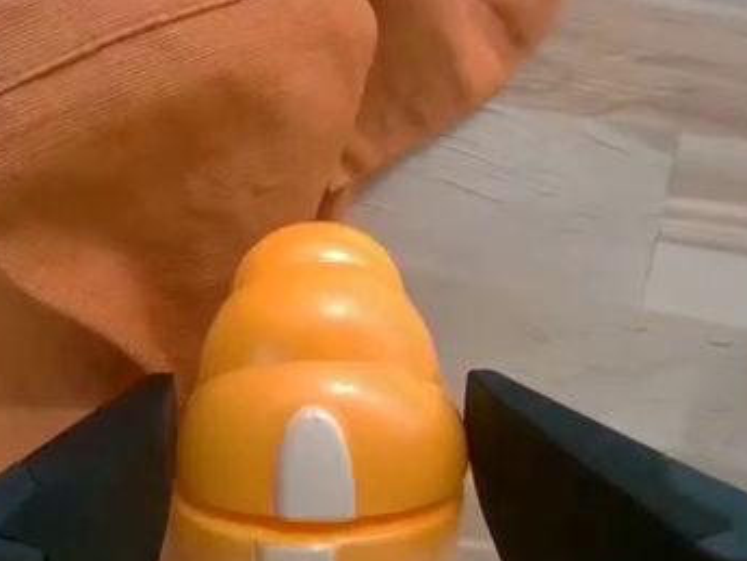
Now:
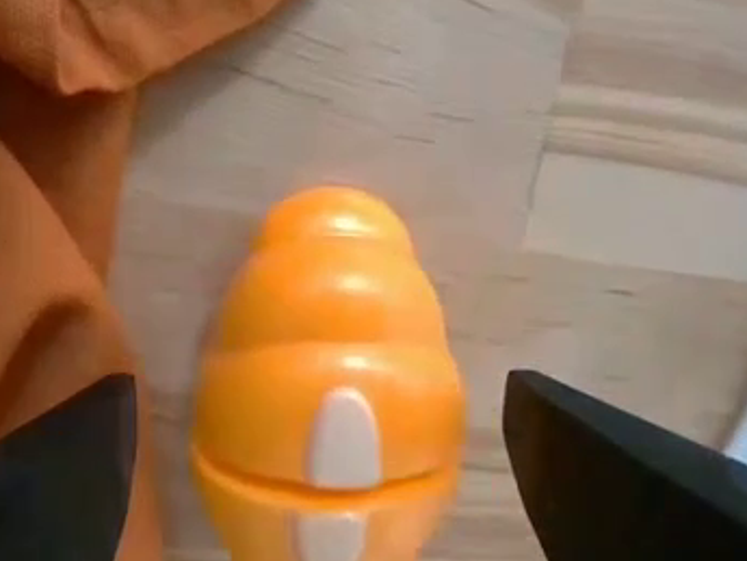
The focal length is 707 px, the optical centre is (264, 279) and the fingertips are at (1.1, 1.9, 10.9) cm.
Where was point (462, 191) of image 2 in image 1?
[599, 267]
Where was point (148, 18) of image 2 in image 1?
[368, 139]
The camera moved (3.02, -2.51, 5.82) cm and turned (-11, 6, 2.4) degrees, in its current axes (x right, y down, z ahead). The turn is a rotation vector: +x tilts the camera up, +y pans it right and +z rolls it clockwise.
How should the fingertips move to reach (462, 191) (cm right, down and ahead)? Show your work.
Match in image 1: (599, 267)
Lens distortion: small
With the camera's turn undone = (599, 267) rotated by (11, -6, -2.4) degrees = (515, 120)
Disparity in y = 120 - 191 = -71 px
Pixels from centre = 120 - 279 = -159 px
Depth = (focal length × move down - pixels from centre × move ahead) / disparity = (707 × (-2.51) - (-159) × 5.82) / (-71) = (-1774.57 - (-925.38)) / (-71) = -849.19 / (-71) = 12.0 cm
Right of the camera = (x - centre x) × depth / focal length = (462 - 264) × 12.0 / 707 = 3.4 cm
Down from the camera = (y - centre y) × depth / focal length = (191 - 279) × 12.0 / 707 = -1.5 cm
From the fingertips = (right, down, depth) - fingertips = (3.4, -1.5, 12.0) - (1.1, 1.9, 10.9) = (2.3, -3.4, 1.1) cm
Between the fingers? no
